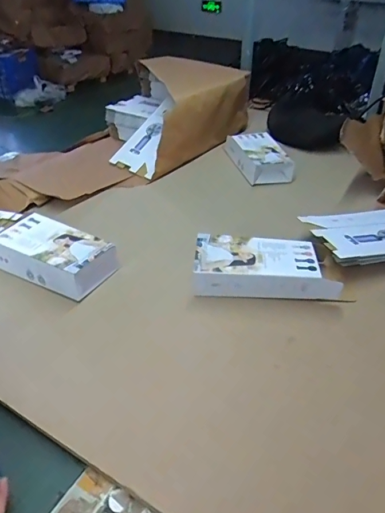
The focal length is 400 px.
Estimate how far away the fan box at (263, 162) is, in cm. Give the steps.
Opposite edges: (241, 133), (280, 183)
True size ≈ 16.3 cm
Size in the image = √((280 − 241)² + (183 − 133)²) = 63 px
Distance = focal length × true size ÷ size in the image = 400 × 16.3 ÷ 63 = 103.5 cm
